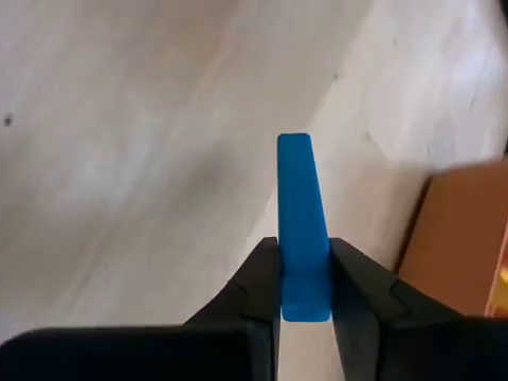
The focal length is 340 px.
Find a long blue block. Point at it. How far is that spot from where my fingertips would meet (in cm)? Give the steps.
Where the fingertips would meet: at (299, 250), depth ≈ 10.9 cm
Long blue block: at (302, 228), depth ≈ 10.4 cm
Ahead = object depth − fingertip depth = 10.4 − 10.9 = -0.5 cm
Right of the fingertips ≈ 0.0 cm
Down from the fingertips ≈ -0.8 cm
Straight-line distance = √(ahead² + right² + down²) = √((-0.5)² + 0.0² + (-0.8)²) = 0.9 cm
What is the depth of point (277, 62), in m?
0.198
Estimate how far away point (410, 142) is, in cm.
29.6
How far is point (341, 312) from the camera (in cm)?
7.9
